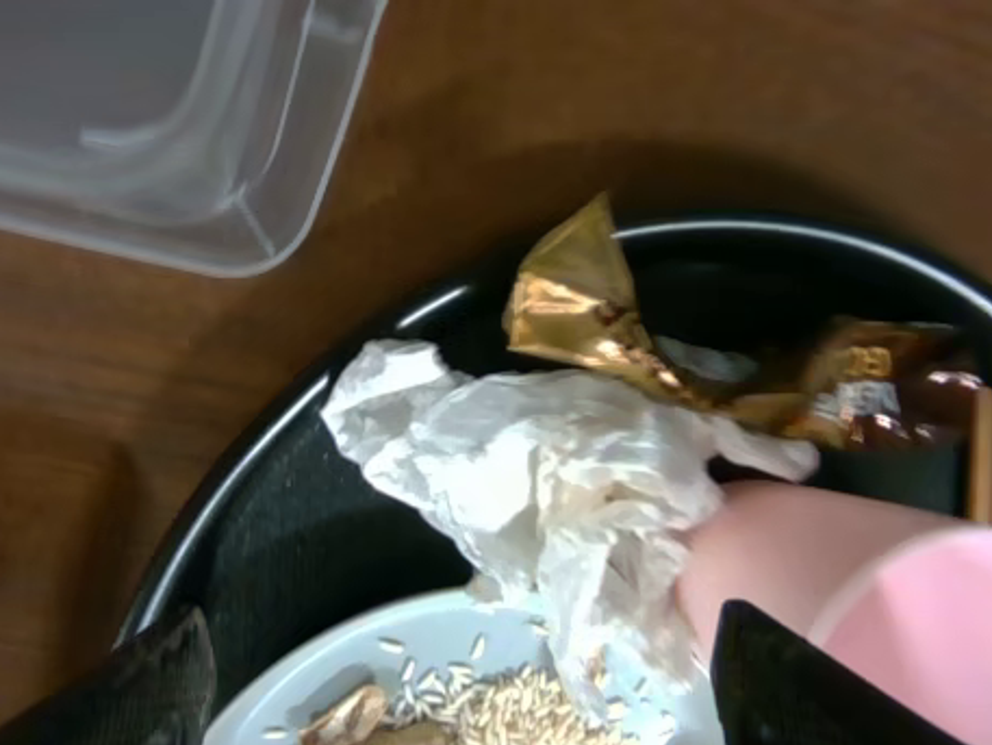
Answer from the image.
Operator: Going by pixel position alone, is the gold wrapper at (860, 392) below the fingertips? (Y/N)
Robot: N.
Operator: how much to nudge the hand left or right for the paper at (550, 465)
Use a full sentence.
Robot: The side offset from the fingertips to the paper at (550, 465) works out to 2.0 centimetres to the right.
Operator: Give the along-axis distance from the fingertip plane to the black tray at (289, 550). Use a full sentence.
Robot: Moving straight along its axis, the tool tip reaches the level of the black tray at (289, 550) after 9.3 centimetres.
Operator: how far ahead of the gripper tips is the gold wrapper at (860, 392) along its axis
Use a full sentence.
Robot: The approach-axis offset between the TCP and the gold wrapper at (860, 392) is 11.5 centimetres.
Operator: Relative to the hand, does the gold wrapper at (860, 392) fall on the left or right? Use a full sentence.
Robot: The lateral correction needed for the gold wrapper at (860, 392) is to the right.
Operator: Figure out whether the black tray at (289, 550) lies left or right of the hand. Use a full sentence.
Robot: To center on the black tray at (289, 550), the arm must translate left.
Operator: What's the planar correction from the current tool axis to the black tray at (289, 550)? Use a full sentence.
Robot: To line the gripper up with the black tray at (289, 550) in its own frame, it should move 5.1 centimetres to the left and 5.9 centimetres down.
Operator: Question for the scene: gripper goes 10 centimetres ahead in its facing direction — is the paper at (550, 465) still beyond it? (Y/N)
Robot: N.
